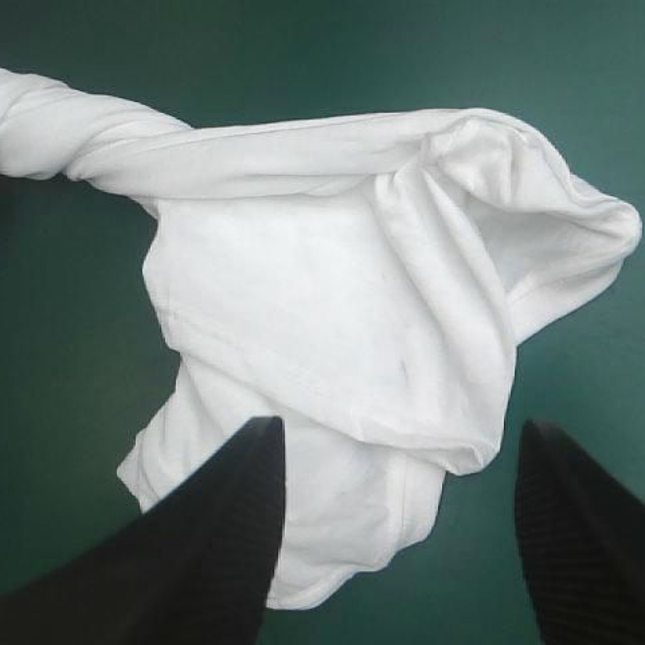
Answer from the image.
Question: whats the distance to the T-shirt at pixel x=329, y=294 from the gripper fingers
[cm] Leave out the unit.
Answer: 20.3

